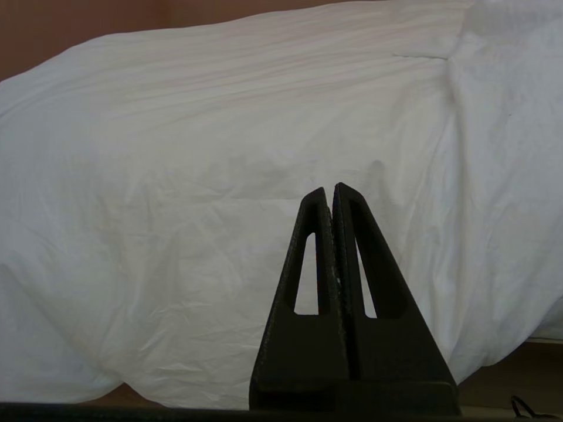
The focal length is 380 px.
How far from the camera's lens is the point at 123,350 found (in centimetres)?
49.7

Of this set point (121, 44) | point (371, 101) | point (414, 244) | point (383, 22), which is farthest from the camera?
point (383, 22)

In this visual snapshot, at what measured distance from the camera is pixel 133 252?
0.486 meters

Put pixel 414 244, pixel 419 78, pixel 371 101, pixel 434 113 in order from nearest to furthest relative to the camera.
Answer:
pixel 414 244
pixel 434 113
pixel 371 101
pixel 419 78

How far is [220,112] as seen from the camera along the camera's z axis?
0.540m

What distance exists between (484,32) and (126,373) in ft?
2.535

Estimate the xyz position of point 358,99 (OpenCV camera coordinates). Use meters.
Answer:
(0.108, -0.154, 0.516)

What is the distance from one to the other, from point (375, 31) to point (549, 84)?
66.4 centimetres

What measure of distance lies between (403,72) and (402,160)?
24.9cm

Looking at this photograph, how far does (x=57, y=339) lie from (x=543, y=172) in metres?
0.646

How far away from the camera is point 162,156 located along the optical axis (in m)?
0.494

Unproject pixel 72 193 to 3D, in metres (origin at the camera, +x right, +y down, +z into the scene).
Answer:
(-0.277, -0.024, 0.513)

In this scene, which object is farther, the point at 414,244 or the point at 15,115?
the point at 15,115

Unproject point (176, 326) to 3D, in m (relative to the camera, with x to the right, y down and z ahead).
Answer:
(-0.128, 0.142, 0.471)

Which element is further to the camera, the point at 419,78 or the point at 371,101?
the point at 419,78

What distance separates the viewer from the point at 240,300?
44.6cm

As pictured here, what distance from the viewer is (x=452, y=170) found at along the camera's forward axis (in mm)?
408

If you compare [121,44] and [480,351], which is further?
[121,44]

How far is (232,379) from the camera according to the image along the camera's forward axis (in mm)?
460

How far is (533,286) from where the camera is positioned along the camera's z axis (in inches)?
14.10

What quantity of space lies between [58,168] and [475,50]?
0.627 meters

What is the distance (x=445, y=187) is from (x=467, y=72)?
18.6 cm

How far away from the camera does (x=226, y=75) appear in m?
0.696
